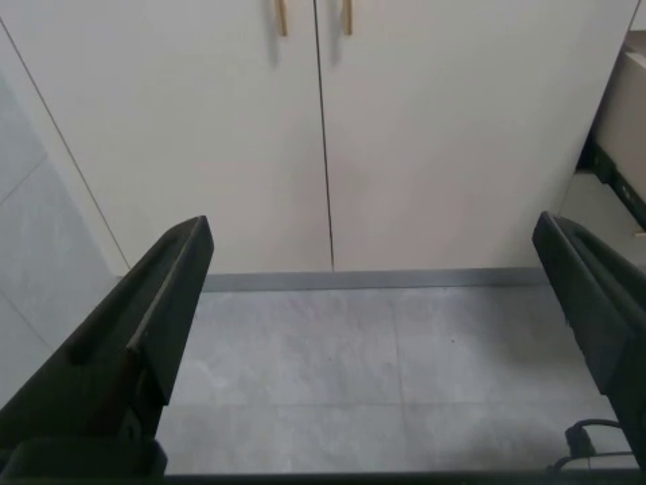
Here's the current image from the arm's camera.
Input: is the point at x=540, y=373 further away than 51 cm from cam
Output: yes
Input: distance from the point at x=513, y=181 to the point at x=540, y=373 in cm?
Output: 37.9 cm
Input: If you measured from the camera, would the point at x=136, y=247 or the point at x=329, y=105 be closer?
Output: the point at x=329, y=105
Input: Depth of the point at x=513, y=181 from the viewer in cm?
Output: 73.8 cm
Input: what's the real distance the point at x=220, y=456 to the point at x=136, y=247
Answer in cm.
Output: 40.9 cm
